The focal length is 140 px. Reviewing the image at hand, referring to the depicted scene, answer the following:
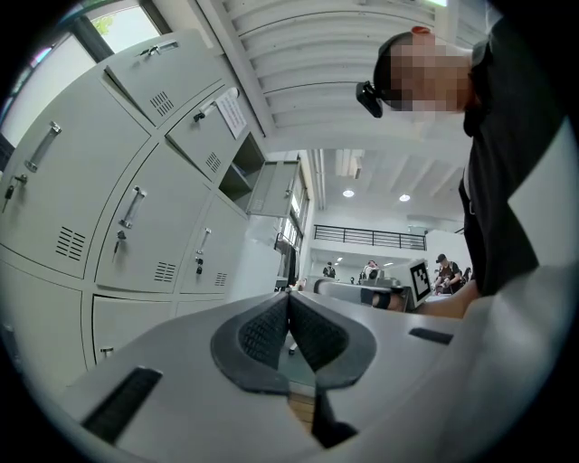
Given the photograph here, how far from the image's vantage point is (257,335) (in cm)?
6.8

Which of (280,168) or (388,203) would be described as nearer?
(280,168)

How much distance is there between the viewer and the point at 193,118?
344 mm

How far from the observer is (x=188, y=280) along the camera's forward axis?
0.437 metres

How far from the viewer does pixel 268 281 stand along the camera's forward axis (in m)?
1.042

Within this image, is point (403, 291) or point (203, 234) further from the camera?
point (203, 234)

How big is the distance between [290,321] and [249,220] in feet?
2.491

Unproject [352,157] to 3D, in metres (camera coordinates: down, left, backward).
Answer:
(-2.434, -2.184, -4.099)

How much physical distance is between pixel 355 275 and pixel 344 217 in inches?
108.85

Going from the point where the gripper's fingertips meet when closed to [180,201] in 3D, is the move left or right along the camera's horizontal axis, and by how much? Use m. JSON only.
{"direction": "left", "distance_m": 0.372}

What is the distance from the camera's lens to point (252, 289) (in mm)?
852

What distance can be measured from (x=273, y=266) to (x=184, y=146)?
0.980 meters

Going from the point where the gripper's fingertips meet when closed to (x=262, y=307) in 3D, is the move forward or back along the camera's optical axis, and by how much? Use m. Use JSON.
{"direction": "back", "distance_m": 0.030}

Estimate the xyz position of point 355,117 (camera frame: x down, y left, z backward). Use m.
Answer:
(-1.334, -0.794, -1.256)

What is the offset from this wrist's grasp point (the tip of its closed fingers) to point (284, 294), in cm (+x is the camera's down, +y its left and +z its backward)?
(-0.2, 1.1, 0.9)

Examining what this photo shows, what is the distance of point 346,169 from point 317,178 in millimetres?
1194

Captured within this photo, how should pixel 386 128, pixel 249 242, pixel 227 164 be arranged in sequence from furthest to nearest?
pixel 386 128 > pixel 249 242 > pixel 227 164

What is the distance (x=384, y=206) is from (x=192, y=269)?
23.865ft

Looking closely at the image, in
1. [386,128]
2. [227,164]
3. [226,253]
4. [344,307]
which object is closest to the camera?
[344,307]

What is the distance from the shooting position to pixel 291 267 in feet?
8.114

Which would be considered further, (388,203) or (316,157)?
(388,203)

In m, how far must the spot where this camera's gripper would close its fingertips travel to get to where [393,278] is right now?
0.146

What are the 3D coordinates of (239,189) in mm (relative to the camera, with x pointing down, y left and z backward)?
(-272, 335, -886)

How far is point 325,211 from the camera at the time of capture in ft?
21.917

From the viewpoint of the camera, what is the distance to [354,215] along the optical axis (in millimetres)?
6229

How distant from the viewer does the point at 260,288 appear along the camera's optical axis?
0.938m

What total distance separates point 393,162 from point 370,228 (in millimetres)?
3134
